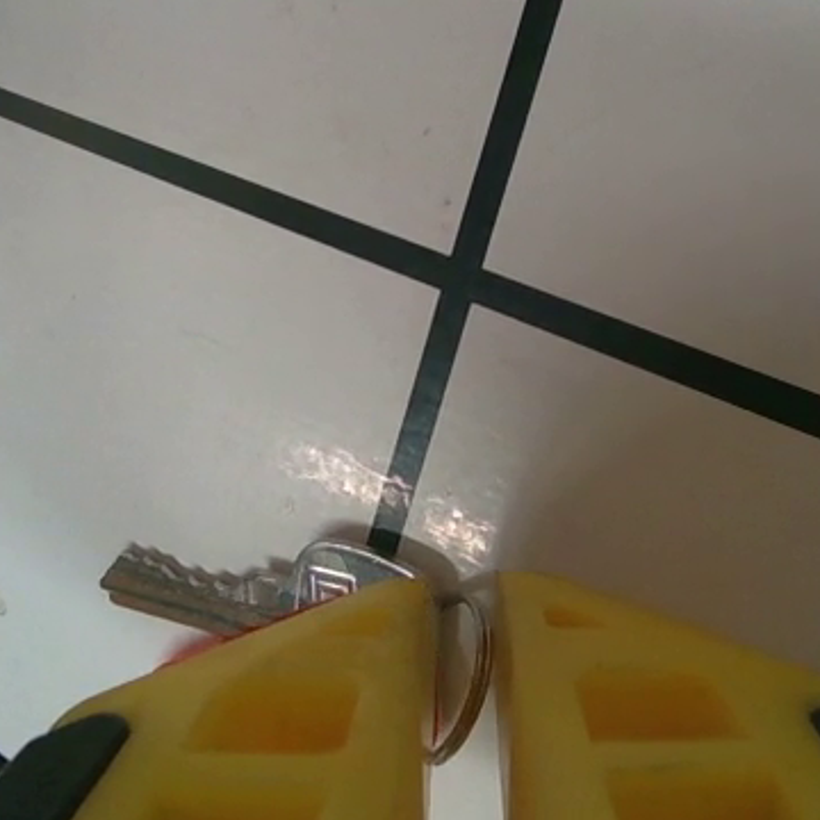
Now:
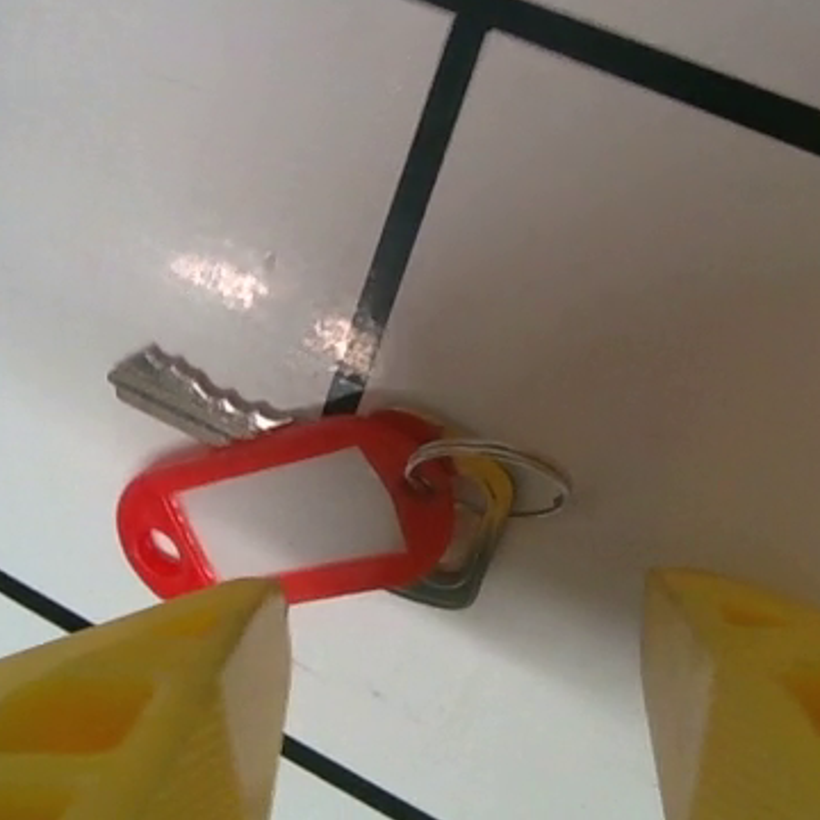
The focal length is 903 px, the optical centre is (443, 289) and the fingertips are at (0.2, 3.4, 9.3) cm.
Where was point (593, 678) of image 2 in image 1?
out of view
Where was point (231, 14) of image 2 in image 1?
[258, 285]
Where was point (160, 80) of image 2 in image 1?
[201, 339]
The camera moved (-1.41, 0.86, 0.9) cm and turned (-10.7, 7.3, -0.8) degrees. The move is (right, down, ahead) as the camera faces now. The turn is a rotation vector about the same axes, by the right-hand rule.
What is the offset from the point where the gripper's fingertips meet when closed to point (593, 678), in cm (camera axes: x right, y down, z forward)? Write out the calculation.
Match in image 1: out of view, so can't triangulate
Depth by eye ≈ 10.5 cm
Right of the camera = (x - centre x) * depth / focal length = (593 - 443) * 10.5 / 903 = 1.7 cm
Down from the camera = (y - centre y) * depth / focal length = (678 - 289) * 10.5 / 903 = 4.5 cm
From the fingertips = (right, down, depth) - fingertips = (1.7, 4.5, 10.5) - (0.2, 3.4, 9.3) = (1.5, 1.1, 1.2) cm
If I closed now, would that point be between the fingertips? maybe
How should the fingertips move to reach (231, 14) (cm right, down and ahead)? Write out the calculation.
Match in image 1: (258, 285)
Lens distortion: small
Without the rotation = (258, 285) rotated by (10.7, -7.3, 0.8) degrees = (130, 107)
Shift in x = 130 - 231 = -101 px
Pixels from centre = 130 - 443 = -313 px
Depth = (focal length * move right - pixels from centre * move ahead) / shift = (903 * (-1.41) - (-313) * 0.9) / (-101) = (-1273.23 - (-281.7)) / (-101) = -991.53 / (-101) = 9.8 cm
Right of the camera = (x - centre x) * depth / focal length = (231 - 443) * 9.8 / 903 = -2.3 cm
Down from the camera = (y - centre y) * depth / focal length = (14 - 289) * 9.8 / 903 = -3.0 cm
From the fingertips = (right, down, depth) - fingertips = (-2.3, -3.0, 9.8) - (0.2, 3.4, 9.3) = (-2.5, -6.4, 0.5) cm
If I closed now, would that point be between the fingertips? no
